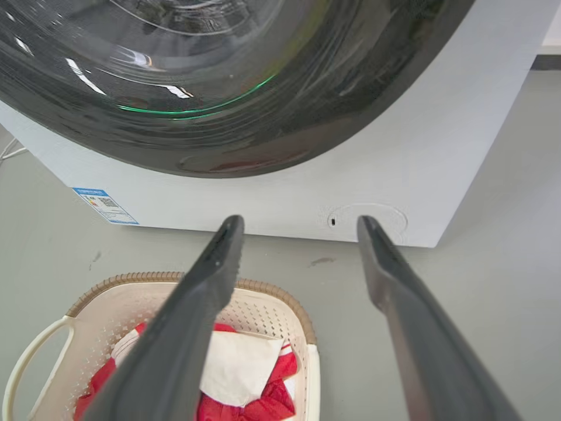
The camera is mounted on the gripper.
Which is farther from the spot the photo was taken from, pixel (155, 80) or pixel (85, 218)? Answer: pixel (85, 218)
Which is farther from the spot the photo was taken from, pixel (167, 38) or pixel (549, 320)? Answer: pixel (549, 320)
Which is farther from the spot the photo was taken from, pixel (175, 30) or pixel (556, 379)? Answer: pixel (556, 379)
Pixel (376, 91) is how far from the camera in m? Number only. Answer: 0.216
